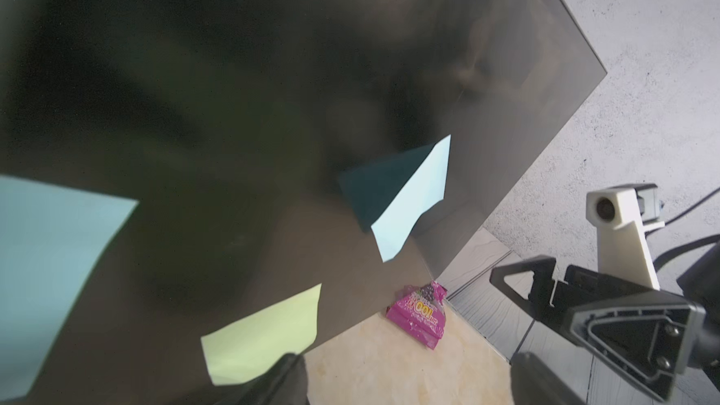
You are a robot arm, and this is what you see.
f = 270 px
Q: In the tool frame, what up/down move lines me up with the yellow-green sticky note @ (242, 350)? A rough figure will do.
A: Down: 85 millimeters
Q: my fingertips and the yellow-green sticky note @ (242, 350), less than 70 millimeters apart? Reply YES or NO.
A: NO
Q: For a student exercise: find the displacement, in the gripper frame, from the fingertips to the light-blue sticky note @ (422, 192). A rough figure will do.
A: Right: 19 millimeters, then up: 0 millimeters, then forward: 121 millimeters
